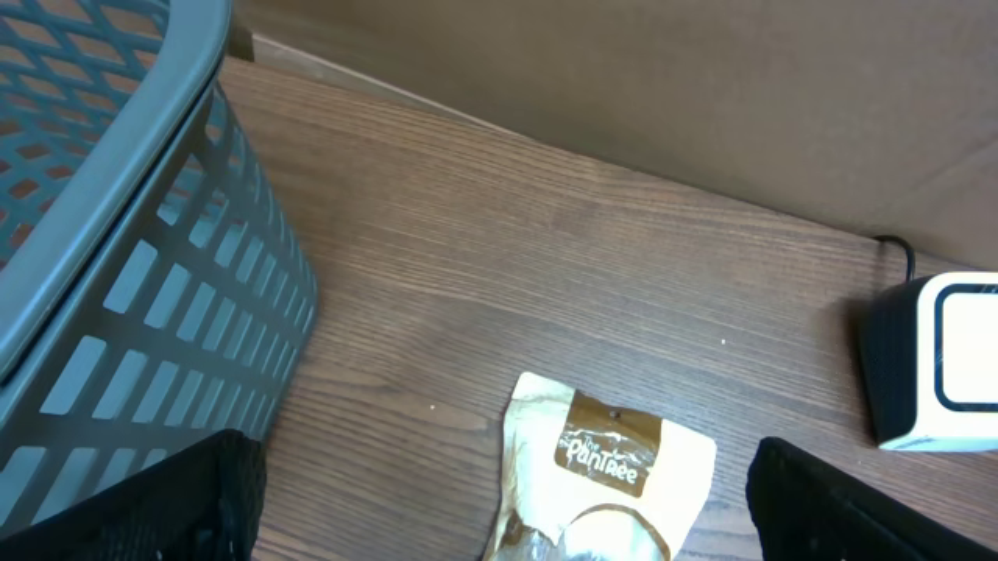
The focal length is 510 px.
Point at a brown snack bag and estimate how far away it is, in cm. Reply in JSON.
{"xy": [608, 468], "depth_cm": 35.7}
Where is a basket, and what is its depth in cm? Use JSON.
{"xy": [158, 279], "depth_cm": 18.7}
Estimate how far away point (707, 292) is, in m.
0.43
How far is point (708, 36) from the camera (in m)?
0.35
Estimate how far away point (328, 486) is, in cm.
37.1
